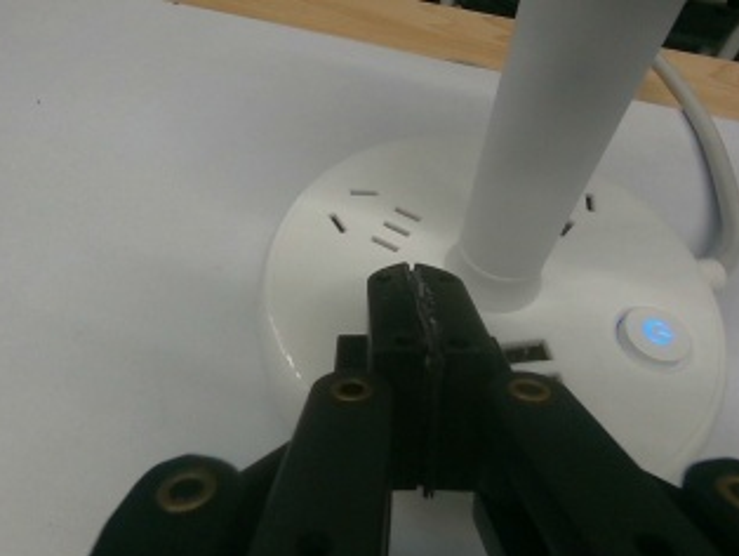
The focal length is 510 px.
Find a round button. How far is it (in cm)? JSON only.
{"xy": [653, 335], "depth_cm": 12.0}
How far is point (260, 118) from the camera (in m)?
0.213
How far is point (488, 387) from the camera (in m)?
0.074
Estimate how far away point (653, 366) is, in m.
0.116
